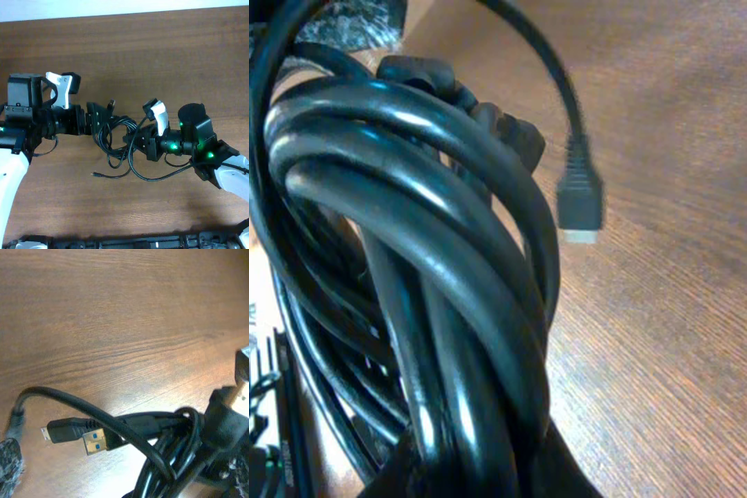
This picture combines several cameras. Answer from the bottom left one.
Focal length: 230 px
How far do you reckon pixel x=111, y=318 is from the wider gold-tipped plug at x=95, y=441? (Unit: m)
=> 0.235
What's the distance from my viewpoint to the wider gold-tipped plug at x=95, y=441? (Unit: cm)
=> 19.0
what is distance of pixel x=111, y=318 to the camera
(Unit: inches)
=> 14.7
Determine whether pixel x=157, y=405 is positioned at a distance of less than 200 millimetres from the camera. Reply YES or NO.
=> NO
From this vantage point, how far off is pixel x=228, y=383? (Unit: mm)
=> 548
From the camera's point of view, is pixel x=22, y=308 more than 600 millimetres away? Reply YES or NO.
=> NO
